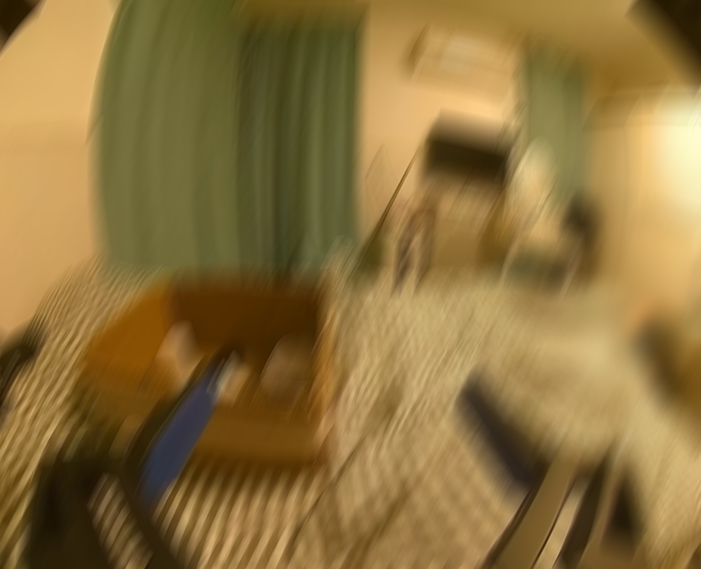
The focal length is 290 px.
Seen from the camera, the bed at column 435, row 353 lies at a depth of 49.9 centimeters.
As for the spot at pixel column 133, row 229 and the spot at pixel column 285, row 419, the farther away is the spot at pixel column 133, row 229.
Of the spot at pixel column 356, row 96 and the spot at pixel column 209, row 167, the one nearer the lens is the spot at pixel column 209, row 167.
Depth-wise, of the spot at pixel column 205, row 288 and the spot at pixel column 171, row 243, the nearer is the spot at pixel column 205, row 288.
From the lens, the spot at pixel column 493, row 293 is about 71.6 centimeters away.
